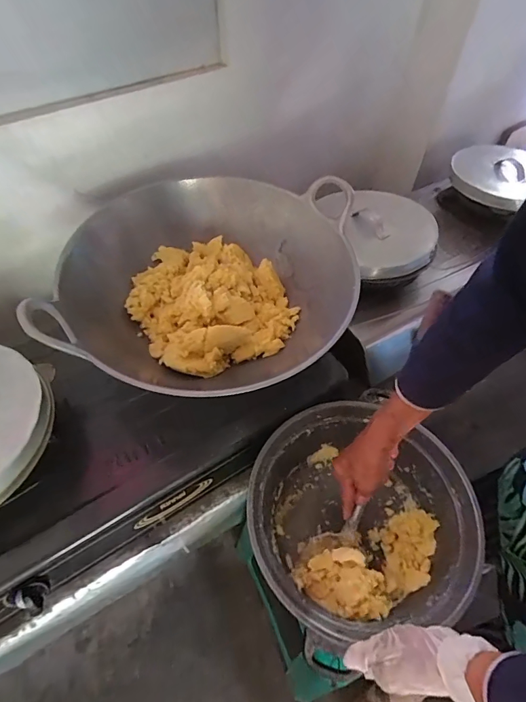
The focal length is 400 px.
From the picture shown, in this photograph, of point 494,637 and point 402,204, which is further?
point 402,204

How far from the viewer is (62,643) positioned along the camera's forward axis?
0.89 metres

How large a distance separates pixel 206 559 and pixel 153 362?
648 millimetres

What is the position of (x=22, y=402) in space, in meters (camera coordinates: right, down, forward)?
(-0.321, 0.068, 0.543)

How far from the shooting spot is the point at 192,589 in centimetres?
97.6

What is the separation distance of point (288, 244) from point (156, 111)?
13.40 inches

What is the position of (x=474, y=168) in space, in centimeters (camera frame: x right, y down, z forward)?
(48.6, -41.8, 91.1)

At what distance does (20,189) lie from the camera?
673mm

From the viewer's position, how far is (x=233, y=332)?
61.0 cm

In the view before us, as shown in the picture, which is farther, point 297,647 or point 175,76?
point 297,647

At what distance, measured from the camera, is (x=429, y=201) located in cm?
99.4

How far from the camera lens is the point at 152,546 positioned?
0.65 metres

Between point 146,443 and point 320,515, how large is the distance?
0.30 m

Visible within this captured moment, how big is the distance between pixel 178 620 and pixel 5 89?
1.08m

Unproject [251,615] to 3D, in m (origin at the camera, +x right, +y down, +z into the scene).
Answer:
(-0.027, 0.622, 0.956)

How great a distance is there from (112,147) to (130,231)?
17.1 centimetres

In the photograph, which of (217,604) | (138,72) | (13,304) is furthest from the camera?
(217,604)

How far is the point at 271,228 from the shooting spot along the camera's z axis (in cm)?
74.0

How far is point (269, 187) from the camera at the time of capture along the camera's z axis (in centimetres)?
72.7

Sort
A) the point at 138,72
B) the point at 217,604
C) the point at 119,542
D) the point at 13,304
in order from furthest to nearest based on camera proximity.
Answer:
the point at 217,604 > the point at 13,304 > the point at 138,72 > the point at 119,542

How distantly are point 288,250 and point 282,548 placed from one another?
0.50 m

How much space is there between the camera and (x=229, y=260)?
694 millimetres

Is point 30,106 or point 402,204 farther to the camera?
point 402,204
